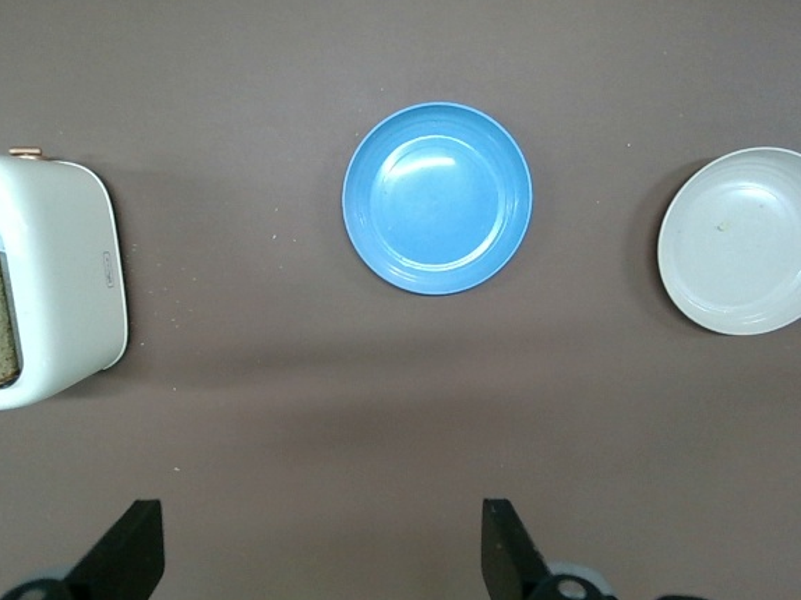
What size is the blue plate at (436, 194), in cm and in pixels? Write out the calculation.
True span ≈ 19.8 cm
Opposite edges: (436, 103), (436, 293)
Apparent span = 293 - 103 = 190 px
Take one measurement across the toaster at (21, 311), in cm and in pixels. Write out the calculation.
True span ≈ 21.4 cm
Opposite edges: (1, 156), (34, 402)
Apparent span = √((34 - 1)² + (402 - 156)²) = 248 px
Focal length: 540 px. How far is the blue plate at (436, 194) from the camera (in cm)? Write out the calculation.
Depth = focal length · true span / apparent span = 540 · 19.8 / 190 = 56.3 cm
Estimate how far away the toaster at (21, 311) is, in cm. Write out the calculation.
Depth = focal length · true span / apparent span = 540 · 21.4 / 248 = 46.6 cm
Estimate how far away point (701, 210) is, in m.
0.573
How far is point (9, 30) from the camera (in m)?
0.569
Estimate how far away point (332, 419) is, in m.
0.634
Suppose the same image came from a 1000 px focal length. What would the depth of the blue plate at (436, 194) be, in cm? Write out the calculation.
Depth = focal length · true span / apparent span = 1000 · 19.8 / 190 = 104.2 cm
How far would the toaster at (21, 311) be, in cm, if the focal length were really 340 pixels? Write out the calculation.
Depth = focal length · true span / apparent span = 340 · 21.4 / 248 = 29.3 cm
